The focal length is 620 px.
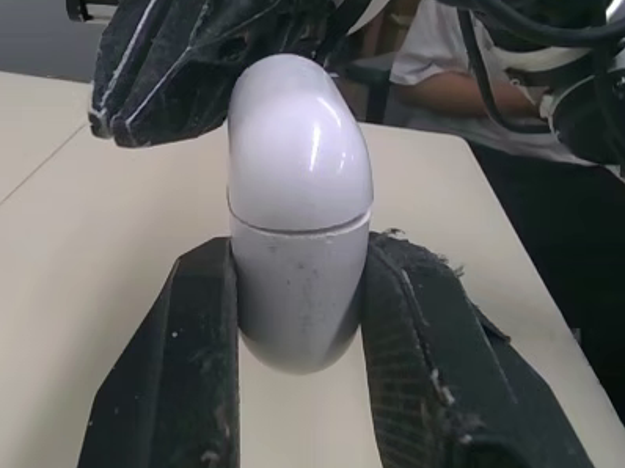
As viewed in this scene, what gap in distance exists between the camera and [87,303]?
31.4 cm

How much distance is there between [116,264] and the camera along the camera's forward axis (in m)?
0.347

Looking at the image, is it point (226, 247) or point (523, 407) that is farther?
point (226, 247)

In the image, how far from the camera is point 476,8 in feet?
0.777

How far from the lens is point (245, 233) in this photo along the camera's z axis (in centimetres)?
8.2

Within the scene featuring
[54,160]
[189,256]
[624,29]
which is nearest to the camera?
[189,256]

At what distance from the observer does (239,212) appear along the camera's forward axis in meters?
0.082

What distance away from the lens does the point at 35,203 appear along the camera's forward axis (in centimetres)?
39.4

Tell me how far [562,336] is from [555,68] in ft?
0.458

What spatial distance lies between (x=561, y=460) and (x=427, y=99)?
98.7 centimetres

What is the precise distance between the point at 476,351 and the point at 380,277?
0.056 feet

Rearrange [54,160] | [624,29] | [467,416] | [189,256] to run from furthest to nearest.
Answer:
[54,160] → [624,29] → [189,256] → [467,416]

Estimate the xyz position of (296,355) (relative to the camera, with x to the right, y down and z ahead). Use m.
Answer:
(-0.003, 0.017, 0.089)

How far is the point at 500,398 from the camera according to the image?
6.5 centimetres

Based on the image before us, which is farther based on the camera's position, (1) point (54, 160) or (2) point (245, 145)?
(1) point (54, 160)

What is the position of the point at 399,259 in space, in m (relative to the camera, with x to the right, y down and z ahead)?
(0.011, 0.003, 0.082)

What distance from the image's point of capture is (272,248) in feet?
0.266

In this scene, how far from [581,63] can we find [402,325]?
24.6 centimetres

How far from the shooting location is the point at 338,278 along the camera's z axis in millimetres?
84

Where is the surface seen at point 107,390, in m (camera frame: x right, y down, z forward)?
(-0.022, 0.017, 0.064)

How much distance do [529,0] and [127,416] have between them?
0.817 feet

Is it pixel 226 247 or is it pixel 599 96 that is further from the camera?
pixel 599 96
